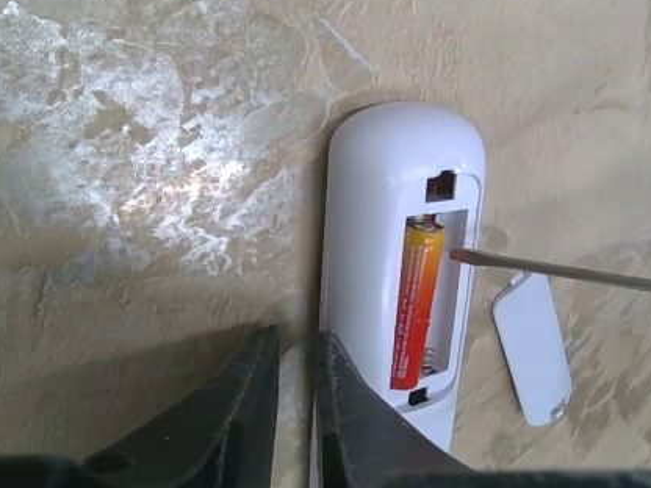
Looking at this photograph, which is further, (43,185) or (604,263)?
(604,263)

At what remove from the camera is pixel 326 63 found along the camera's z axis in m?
0.141

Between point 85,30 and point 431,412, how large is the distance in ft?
0.405

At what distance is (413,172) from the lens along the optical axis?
13.9 cm

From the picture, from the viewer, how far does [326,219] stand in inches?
5.86

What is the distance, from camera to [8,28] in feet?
0.337

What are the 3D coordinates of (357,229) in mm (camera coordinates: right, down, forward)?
(7, -3, 141)

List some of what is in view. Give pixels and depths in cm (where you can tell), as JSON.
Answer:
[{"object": "remote control", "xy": [366, 208], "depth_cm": 13.9}, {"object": "thin pry rod", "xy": [603, 277]}]

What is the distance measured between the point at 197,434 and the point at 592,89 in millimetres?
180

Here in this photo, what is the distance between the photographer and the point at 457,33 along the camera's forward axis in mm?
163

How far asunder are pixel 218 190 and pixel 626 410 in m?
0.246

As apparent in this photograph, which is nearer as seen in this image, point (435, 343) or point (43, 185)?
point (43, 185)

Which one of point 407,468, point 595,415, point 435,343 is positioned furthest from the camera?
point 595,415

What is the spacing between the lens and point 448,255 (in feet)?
0.505

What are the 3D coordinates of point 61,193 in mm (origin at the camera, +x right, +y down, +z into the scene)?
(-50, -10, 115)

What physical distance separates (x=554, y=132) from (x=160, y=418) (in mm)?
160

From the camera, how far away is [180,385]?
0.461 feet

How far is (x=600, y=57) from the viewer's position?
0.667 feet
